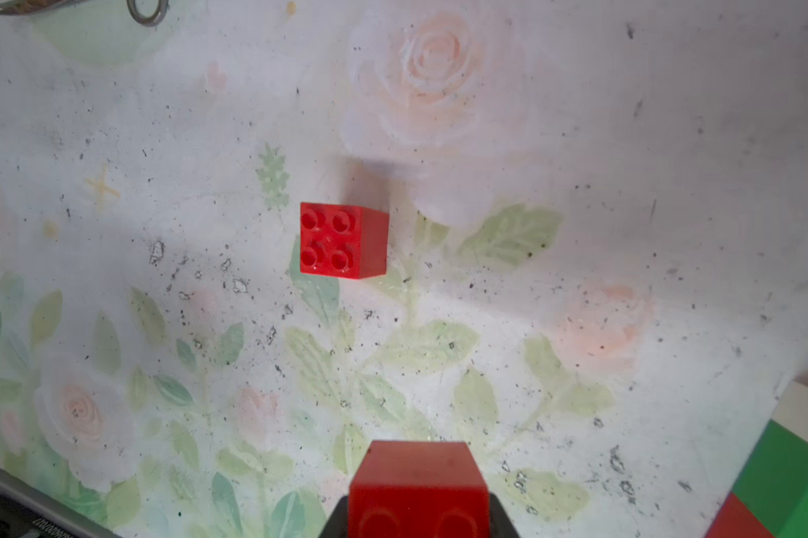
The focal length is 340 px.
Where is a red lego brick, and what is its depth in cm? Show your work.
Pixel: (418, 492)
Edge pixels: (348, 523), (488, 523)
Size in pixels = 488 − 348 = 140 px
Actual size ≈ 3.1 cm
Depth = focal length × actual size ÷ size in pixels = 340 × 3.1 ÷ 140 = 7.5 cm
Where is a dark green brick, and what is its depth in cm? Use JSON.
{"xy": [804, 511], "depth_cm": 13.7}
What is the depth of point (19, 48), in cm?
24.2
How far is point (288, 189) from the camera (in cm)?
20.7
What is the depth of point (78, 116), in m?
0.239
